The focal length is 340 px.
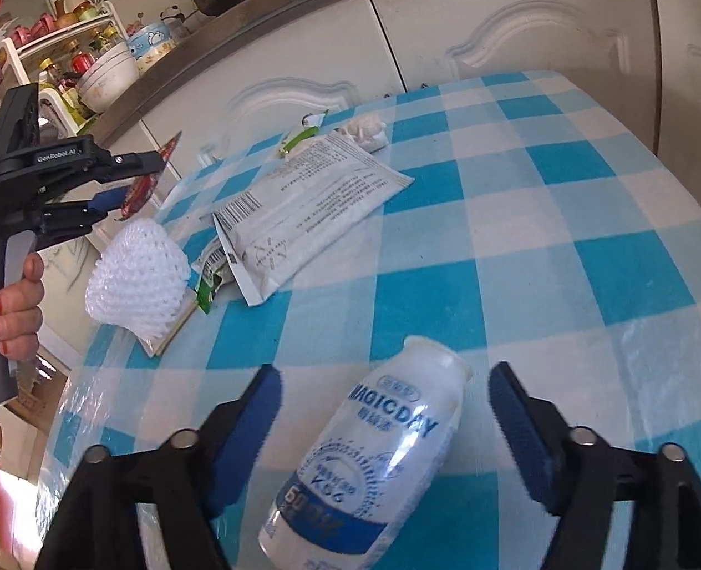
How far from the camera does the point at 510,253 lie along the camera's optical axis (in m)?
0.170

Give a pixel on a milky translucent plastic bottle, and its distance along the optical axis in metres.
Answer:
(370,474), 0.086 metres

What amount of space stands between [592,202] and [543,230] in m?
0.044

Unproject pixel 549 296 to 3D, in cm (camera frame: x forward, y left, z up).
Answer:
(14.5, -9.5, -0.6)

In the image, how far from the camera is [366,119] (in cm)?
27.9

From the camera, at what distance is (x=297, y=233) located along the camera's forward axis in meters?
0.229

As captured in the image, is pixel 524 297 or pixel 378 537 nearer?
pixel 378 537

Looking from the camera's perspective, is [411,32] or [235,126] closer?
[411,32]

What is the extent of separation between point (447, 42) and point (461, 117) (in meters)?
0.156

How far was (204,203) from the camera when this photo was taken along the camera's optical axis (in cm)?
40.1

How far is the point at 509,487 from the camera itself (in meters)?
0.101

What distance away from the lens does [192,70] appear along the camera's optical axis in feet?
1.272

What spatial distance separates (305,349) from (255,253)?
8.0cm

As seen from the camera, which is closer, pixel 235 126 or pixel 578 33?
pixel 578 33

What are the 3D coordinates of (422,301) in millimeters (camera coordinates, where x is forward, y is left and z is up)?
(175, -37, -8)

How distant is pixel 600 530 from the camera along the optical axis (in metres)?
0.037

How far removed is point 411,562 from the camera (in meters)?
0.096
